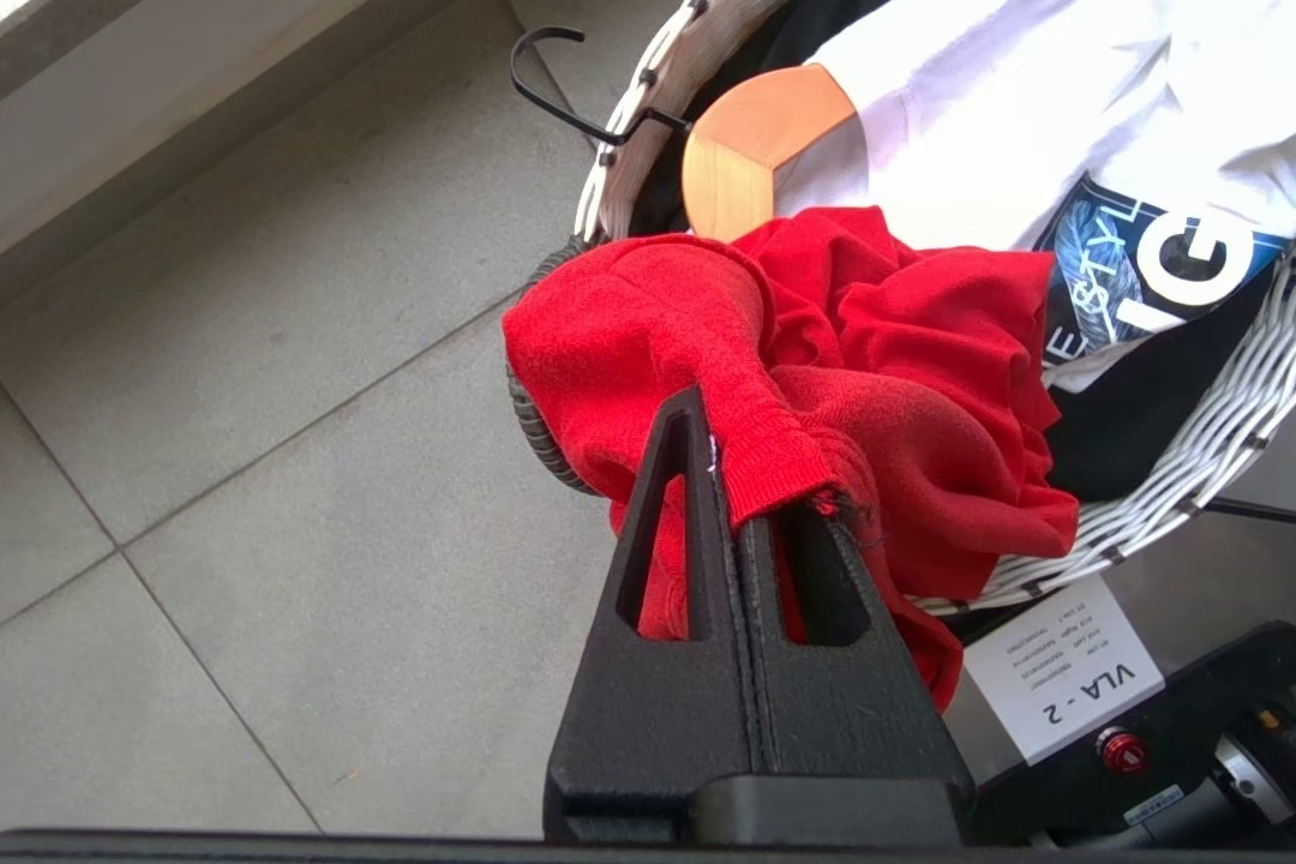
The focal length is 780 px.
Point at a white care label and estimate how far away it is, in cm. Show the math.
Position in the image: (1061, 667)
Edges: (992, 709), (1132, 627)
Apparent span = √((1132 - 992)² + (709 - 627)²) = 162 px
True span ≈ 9.8 cm
Distance = focal length × true span / apparent span = 780 × 9.8 / 162 = 47.2 cm
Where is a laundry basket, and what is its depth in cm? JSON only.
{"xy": [1279, 361], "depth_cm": 37.2}
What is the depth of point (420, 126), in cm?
68.0
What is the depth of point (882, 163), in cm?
36.9
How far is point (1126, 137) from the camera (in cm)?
34.4
